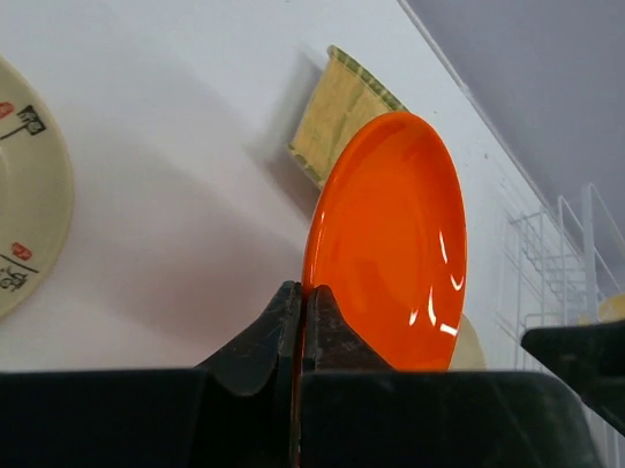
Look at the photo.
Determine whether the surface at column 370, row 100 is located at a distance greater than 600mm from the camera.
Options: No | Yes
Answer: No
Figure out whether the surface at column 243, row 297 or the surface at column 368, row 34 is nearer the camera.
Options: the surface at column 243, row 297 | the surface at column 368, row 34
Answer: the surface at column 243, row 297
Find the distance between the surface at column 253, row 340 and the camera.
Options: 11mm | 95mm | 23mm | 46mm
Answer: 95mm
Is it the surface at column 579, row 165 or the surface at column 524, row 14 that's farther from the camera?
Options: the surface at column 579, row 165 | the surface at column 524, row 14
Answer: the surface at column 579, row 165
